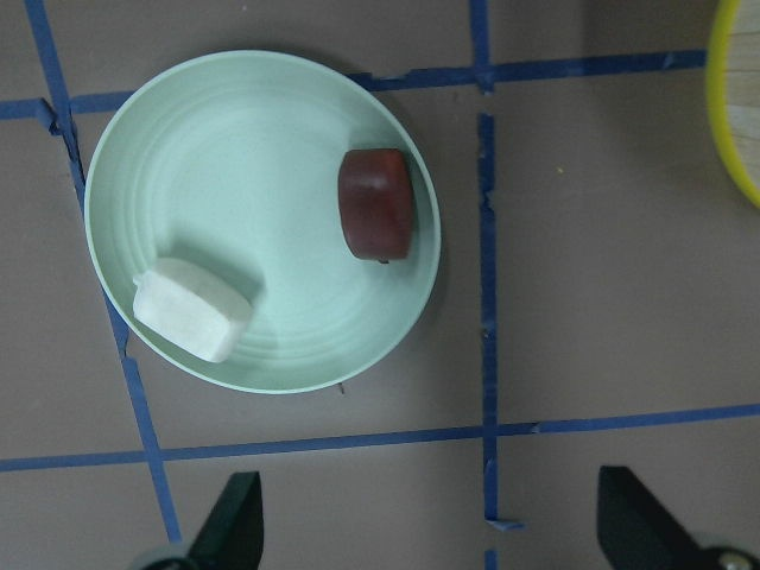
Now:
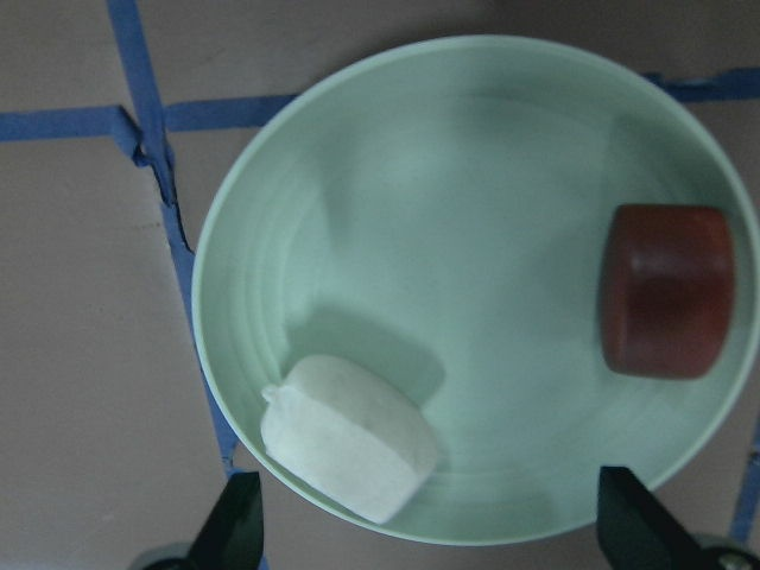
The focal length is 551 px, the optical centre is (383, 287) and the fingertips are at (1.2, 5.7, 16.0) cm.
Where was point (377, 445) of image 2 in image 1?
[203, 304]
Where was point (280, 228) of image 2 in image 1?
[145, 174]
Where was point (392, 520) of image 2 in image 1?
[221, 360]
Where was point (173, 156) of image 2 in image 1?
[77, 129]
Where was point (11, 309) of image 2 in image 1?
out of view
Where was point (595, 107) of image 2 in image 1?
[327, 92]
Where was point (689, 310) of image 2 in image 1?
[377, 209]
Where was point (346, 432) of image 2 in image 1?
[183, 297]
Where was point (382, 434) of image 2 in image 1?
[207, 297]
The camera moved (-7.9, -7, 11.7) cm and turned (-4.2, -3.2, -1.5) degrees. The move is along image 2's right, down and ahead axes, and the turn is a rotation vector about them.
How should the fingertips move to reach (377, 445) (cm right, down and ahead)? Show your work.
Match in image 1: (203, 304)
Lens distortion: small
Without the rotation = (203, 304) rotated by (4.2, 3.2, 1.5) degrees = (237, 259)
Disparity in y = 259 - 445 = -186 px
Pixels from centre = 259 - 287 = -28 px
Depth = (focal length * move down - pixels from centre * move ahead) / disparity = (551 * (-7) - (-28) * 11.7) / (-186) = (-3857 - (-327.6)) / (-186) = -3529.4 / (-186) = 19.0 cm
Right of the camera = (x - centre x) * depth / focal length = (377 - 383) * 19.0 / 551 = -0.2 cm
Down from the camera = (y - centre y) * depth / focal length = (445 - 287) * 19.0 / 551 = 5.4 cm
Offset = (right, down, depth) - fingertips = (-0.2, 5.4, 19.0) - (1.2, 5.7, 16.0) = (-1.4, -0.3, 3.0) cm
Would the fingertips close on that exact spot? no
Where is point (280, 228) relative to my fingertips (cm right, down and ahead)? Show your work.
Match in image 1: (145, 174)
Lens distortion: small
Without the rotation = (145, 174) rotated by (4.2, 3.2, 1.5) degrees = (180, 128)
Disparity in x = 180 - 280 = -100 px
Pixels from centre = 180 - 383 = -203 px
Depth = (focal length * move right - pixels from centre * move ahead) / disparity = (551 * (-7.9) - (-203) * 11.7) / (-100) = (-4352.9 - (-2375.1)) / (-100) = -1977.8 / (-100) = 19.8 cm
Right of the camera = (x - centre x) * depth / focal length = (280 - 383) * 19.8 / 551 = -3.7 cm
Down from the camera = (y - centre y) * depth / focal length = (228 - 287) * 19.8 / 551 = -2.1 cm
Offset = (right, down, depth) - fingertips = (-3.7, -2.1, 19.8) - (1.2, 5.7, 16.0) = (-4.9, -7.8, 3.8) cm
Would the fingertips close on that exact spot? no
